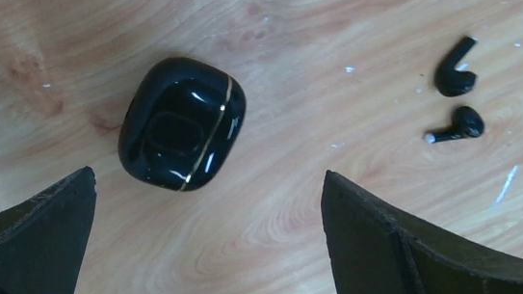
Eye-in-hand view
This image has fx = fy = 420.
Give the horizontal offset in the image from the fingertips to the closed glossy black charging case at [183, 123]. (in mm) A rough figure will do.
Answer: left: 9
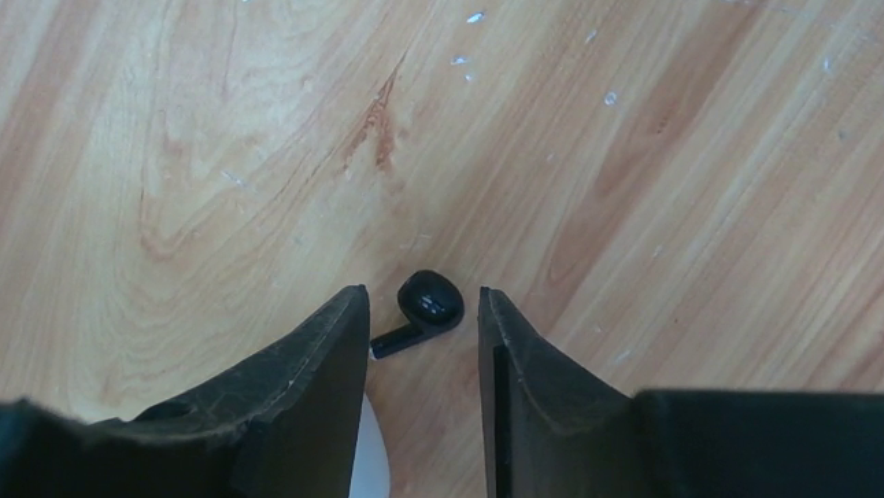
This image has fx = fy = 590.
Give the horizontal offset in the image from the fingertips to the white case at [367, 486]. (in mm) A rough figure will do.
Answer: left: 14
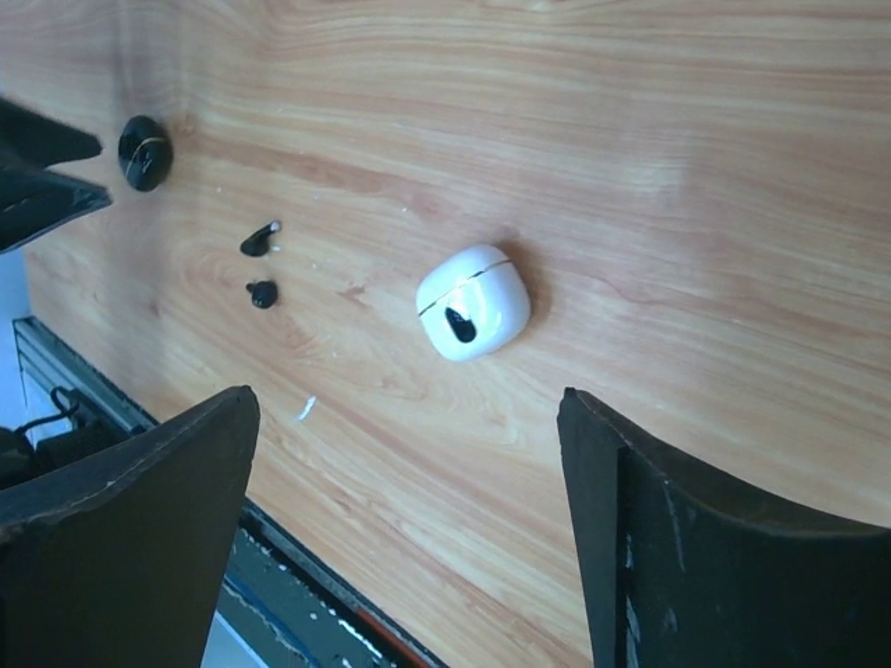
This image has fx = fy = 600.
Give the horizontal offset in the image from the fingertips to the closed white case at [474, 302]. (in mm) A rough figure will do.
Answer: right: 27
